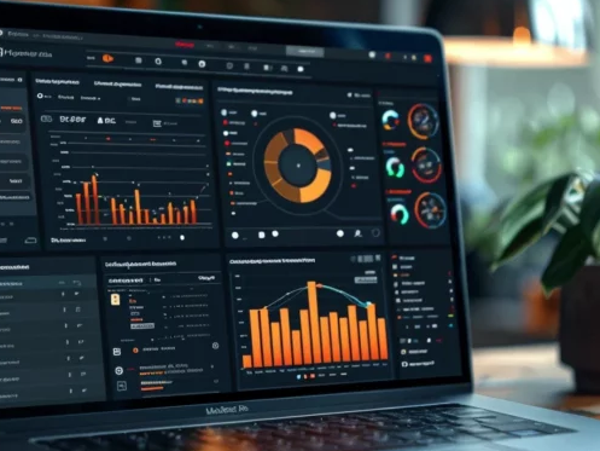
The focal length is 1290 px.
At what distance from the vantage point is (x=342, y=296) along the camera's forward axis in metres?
1.11

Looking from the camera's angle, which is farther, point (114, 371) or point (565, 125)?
point (565, 125)

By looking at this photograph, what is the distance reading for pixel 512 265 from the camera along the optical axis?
3385mm

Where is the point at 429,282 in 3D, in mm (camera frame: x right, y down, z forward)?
(116, 51, 1158)

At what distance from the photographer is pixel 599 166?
3211 millimetres

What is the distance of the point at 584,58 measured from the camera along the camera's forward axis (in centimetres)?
194

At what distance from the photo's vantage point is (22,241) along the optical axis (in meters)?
0.99

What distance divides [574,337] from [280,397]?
0.37 meters

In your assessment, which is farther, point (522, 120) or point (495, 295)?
point (522, 120)

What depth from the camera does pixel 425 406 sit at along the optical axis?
1.10 m

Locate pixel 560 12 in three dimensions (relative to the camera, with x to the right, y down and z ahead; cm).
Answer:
(35, -28, 173)

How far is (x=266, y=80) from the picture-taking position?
112 centimetres

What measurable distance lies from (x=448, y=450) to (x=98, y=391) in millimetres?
272

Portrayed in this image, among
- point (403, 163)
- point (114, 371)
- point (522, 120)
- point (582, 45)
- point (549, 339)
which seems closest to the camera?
point (114, 371)

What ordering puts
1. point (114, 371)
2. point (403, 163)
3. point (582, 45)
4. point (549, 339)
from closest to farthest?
point (114, 371) → point (403, 163) → point (582, 45) → point (549, 339)

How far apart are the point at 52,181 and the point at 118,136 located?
70 mm

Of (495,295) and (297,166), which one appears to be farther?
(495,295)

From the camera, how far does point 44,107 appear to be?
40.0 inches

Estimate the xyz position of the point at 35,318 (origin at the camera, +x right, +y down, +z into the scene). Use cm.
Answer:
(-20, 7, 97)

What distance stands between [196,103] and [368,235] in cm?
19

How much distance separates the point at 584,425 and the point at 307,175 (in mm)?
315

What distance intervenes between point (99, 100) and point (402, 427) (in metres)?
0.35

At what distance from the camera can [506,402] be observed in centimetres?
111
